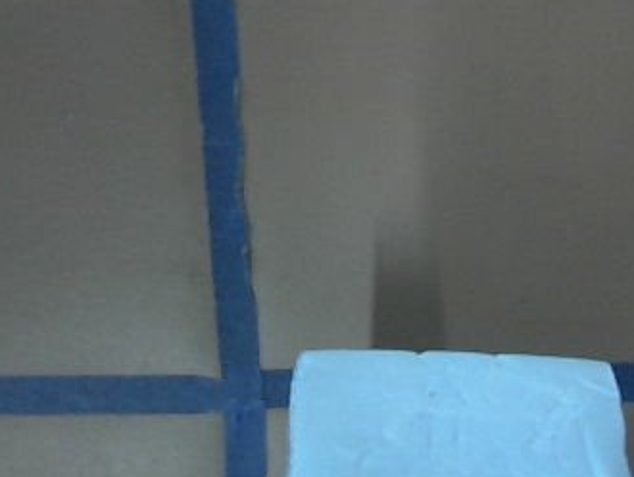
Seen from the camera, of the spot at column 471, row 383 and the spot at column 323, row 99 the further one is the spot at column 323, row 99.
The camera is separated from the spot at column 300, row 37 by 20.1cm.
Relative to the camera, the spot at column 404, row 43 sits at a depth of 19.9cm.
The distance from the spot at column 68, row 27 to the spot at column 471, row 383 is 12.1cm.
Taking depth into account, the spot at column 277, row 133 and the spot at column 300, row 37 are 2.3cm apart.
